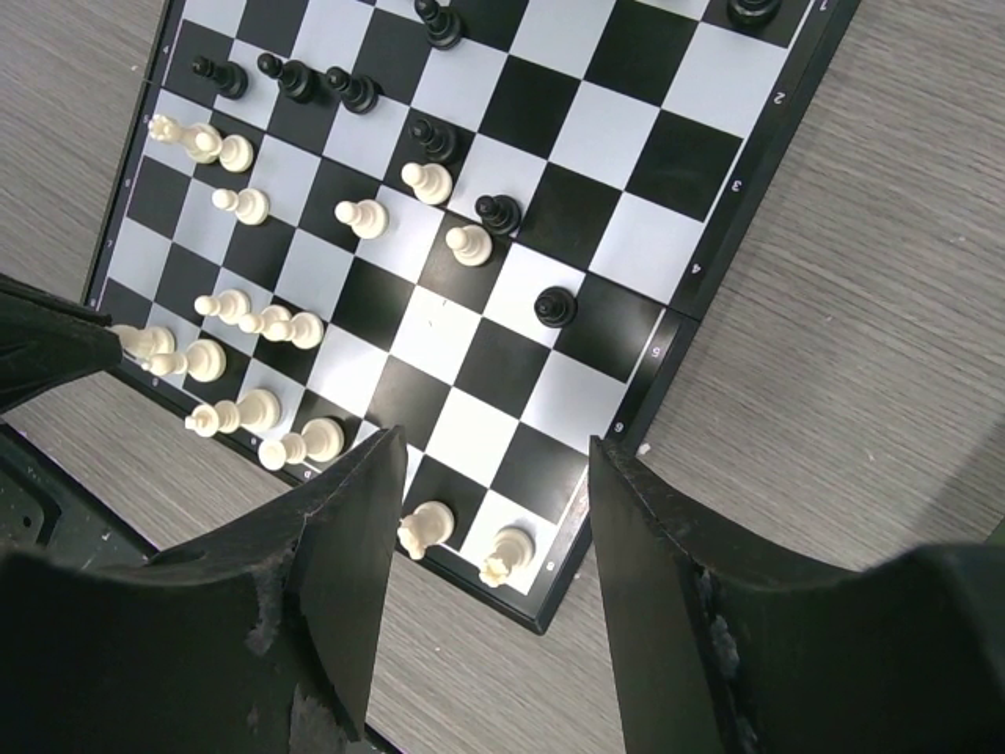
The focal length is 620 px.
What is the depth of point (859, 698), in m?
0.043
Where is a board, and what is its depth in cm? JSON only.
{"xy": [633, 121], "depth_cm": 22.2}
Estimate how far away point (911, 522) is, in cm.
22.0
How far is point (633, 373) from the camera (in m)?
0.230
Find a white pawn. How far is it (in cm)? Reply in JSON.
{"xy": [365, 215], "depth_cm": 24.5}
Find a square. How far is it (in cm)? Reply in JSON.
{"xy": [473, 432], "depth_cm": 25.0}
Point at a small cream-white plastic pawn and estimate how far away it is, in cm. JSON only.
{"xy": [431, 181], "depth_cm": 23.6}
